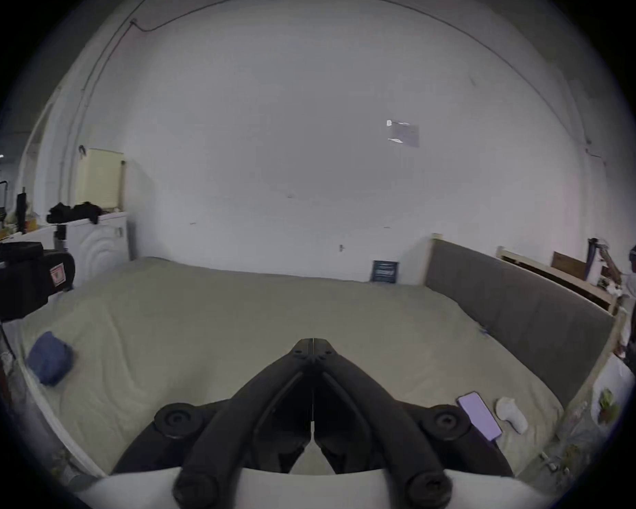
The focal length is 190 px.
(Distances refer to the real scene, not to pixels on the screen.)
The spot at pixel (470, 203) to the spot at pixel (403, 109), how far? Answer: 81.4 cm
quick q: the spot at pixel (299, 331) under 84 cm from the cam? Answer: Yes
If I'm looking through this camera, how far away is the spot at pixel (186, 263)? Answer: 115.5 cm
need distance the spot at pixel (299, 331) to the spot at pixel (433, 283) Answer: 86.6 cm
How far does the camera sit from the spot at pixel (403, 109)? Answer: 97.0 cm
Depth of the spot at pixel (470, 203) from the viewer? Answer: 111.2 cm
